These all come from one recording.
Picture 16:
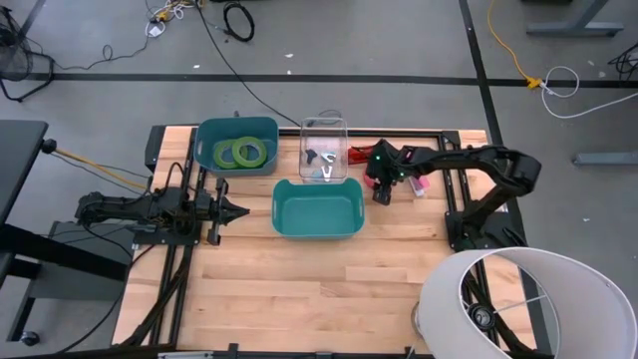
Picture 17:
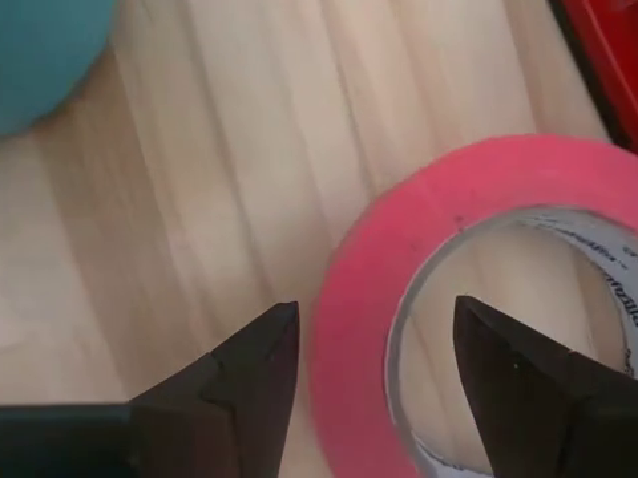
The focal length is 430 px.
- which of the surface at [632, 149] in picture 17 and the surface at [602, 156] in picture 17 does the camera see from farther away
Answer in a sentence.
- Of the surface at [632, 149] in picture 17 and the surface at [602, 156] in picture 17, the more remote from the camera is the surface at [632, 149] in picture 17.
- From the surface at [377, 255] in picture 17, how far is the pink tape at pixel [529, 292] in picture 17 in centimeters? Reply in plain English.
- Straight-line distance, the surface at [377, 255] in picture 17 to the pink tape at pixel [529, 292] in picture 17: 5.8 centimetres.
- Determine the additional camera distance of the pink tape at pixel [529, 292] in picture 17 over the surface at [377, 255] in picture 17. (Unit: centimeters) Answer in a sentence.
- Depth-wise, the pink tape at pixel [529, 292] in picture 17 exceeds the surface at [377, 255] in picture 17 by 2.7 centimetres.
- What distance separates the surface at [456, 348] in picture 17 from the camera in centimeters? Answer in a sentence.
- The distance between the lens and the surface at [456, 348] in picture 17 is 10.1 centimetres.
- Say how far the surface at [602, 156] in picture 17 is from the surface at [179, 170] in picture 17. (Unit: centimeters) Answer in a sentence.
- The distance from the surface at [602, 156] in picture 17 to the surface at [179, 170] in picture 17 is 11.1 centimetres.
